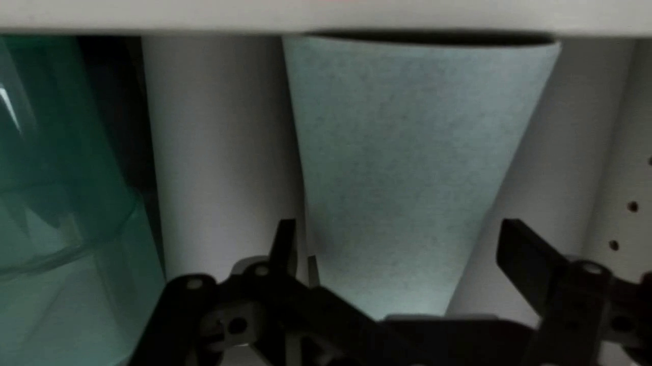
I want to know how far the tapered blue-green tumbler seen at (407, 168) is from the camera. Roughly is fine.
approximately 5 inches
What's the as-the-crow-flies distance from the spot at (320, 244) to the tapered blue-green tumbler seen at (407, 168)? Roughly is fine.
approximately 2 inches
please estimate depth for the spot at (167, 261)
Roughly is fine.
approximately 8 inches
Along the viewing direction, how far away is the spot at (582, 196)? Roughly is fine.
approximately 7 inches
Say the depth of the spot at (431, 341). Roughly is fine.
approximately 3 inches
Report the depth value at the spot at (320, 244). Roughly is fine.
approximately 6 inches
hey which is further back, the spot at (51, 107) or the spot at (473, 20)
the spot at (51, 107)
